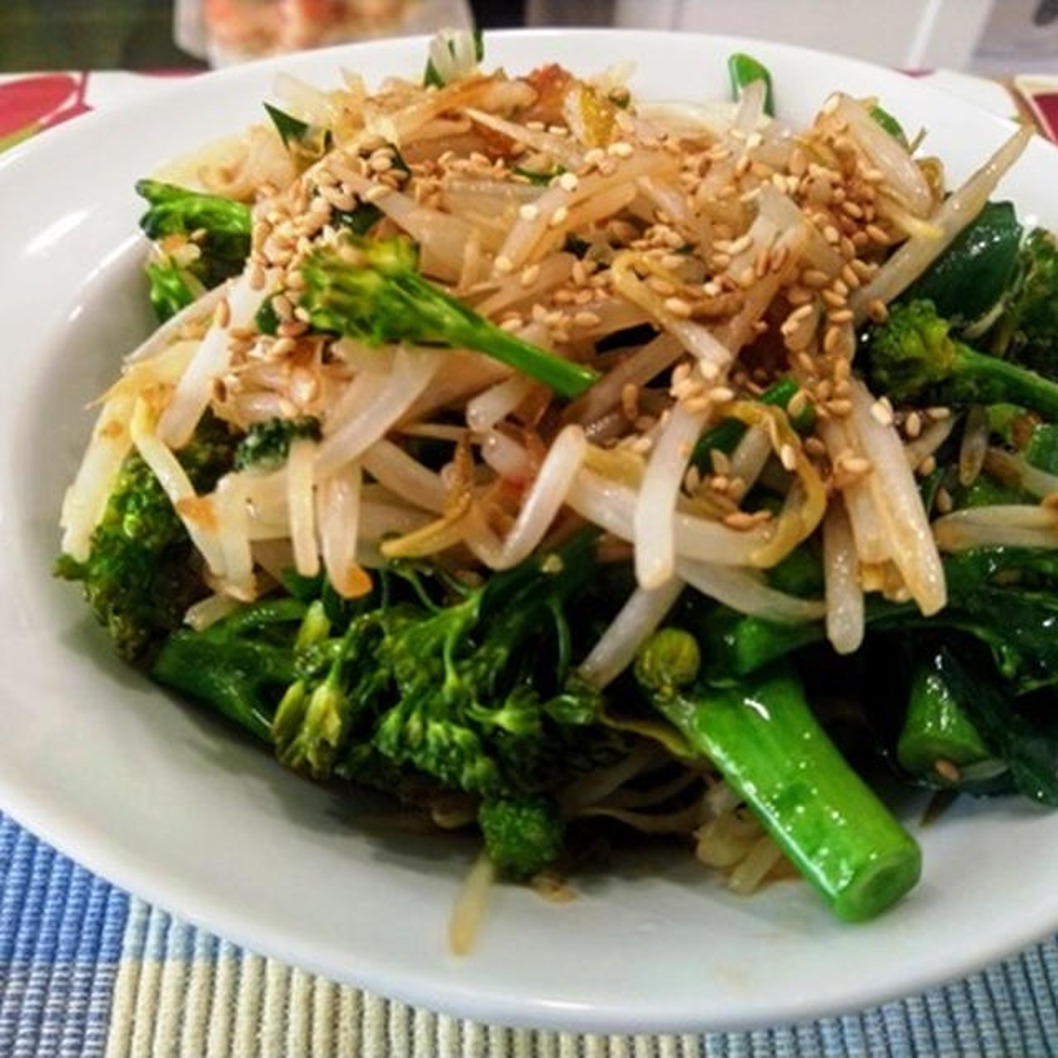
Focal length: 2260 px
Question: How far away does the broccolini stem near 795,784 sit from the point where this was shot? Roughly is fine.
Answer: 369 mm or so.

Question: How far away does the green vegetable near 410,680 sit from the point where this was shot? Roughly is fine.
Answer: 376 mm or so.

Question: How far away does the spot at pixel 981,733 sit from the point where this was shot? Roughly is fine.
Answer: 384 mm or so.

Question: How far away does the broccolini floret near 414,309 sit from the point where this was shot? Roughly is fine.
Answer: 377 mm or so.

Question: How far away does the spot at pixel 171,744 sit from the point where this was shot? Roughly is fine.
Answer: 392 mm or so.

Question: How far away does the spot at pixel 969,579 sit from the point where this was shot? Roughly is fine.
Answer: 391 mm or so.

